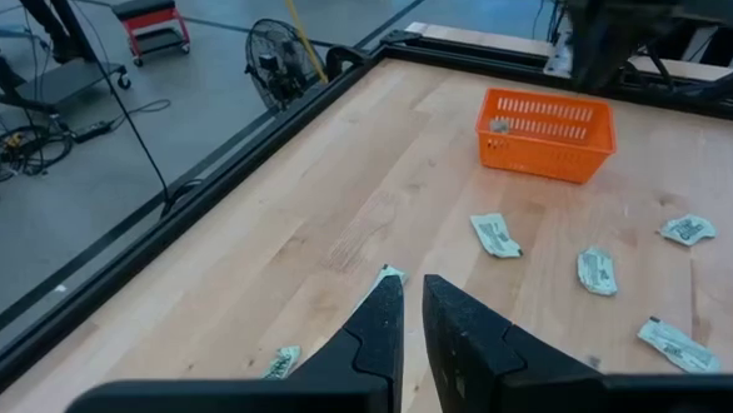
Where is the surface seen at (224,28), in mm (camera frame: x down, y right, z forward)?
(-1463, -1165, 3354)

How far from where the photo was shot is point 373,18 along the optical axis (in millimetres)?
3318

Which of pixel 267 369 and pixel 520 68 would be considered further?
pixel 520 68

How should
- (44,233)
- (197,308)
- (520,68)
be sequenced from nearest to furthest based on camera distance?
(197,308) < (520,68) < (44,233)

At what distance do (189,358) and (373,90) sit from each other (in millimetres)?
485

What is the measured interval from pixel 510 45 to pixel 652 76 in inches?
9.76

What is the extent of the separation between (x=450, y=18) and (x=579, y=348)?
3.36 metres

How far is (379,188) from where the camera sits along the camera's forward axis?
491 mm

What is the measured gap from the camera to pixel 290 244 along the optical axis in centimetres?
43.0

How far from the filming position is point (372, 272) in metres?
0.40

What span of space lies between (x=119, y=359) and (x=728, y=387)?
409 mm

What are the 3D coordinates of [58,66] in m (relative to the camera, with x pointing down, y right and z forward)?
(-0.886, -1.958, 2.590)

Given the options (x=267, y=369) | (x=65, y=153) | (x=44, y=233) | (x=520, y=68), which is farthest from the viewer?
(x=65, y=153)

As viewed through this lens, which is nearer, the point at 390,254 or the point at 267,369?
the point at 267,369

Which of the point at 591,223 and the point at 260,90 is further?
the point at 260,90

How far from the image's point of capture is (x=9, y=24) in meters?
2.71

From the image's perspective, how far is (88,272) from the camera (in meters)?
1.53

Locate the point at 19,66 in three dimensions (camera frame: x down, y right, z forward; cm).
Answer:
(-87.4, -217.7, 256.2)

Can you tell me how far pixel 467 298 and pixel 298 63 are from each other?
185.0 centimetres

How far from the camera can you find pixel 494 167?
1.651 ft

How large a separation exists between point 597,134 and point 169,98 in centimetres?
258.5

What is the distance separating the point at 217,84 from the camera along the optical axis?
103.21 inches

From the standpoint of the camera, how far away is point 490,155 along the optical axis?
49.1 cm
